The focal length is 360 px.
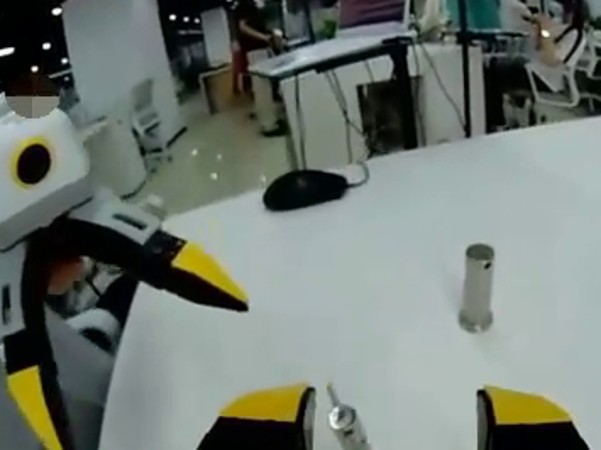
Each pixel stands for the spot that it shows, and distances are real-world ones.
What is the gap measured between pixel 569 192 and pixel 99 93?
12.065ft

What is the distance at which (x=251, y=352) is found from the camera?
0.882ft

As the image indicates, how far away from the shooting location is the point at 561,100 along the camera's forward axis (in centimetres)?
167.8

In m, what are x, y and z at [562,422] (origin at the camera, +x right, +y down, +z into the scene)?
(0.059, 0.048, 0.059)

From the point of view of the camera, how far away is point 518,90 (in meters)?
1.83

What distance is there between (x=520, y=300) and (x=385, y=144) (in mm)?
2345

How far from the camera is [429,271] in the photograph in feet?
0.97

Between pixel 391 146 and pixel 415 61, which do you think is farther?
pixel 391 146

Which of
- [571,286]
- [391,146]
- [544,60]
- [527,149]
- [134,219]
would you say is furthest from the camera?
[391,146]

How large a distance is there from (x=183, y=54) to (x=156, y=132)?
5.642 feet

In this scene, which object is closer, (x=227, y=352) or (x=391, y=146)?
(x=227, y=352)

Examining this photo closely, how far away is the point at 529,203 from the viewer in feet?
1.12

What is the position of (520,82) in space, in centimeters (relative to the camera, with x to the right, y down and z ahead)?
(130.9, -91.8, 179.4)

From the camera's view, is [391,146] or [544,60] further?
[391,146]

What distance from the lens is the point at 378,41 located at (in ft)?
1.70

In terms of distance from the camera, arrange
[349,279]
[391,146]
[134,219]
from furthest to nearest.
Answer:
[391,146]
[349,279]
[134,219]

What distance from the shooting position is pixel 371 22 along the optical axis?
62.0 centimetres

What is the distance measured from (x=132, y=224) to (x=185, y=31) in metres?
5.56

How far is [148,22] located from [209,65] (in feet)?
4.64

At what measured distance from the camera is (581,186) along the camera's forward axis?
339mm

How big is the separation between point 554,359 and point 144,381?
1.036ft

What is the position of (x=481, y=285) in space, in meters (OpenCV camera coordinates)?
(0.115, 0.039, 0.207)

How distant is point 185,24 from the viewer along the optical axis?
4.60 meters
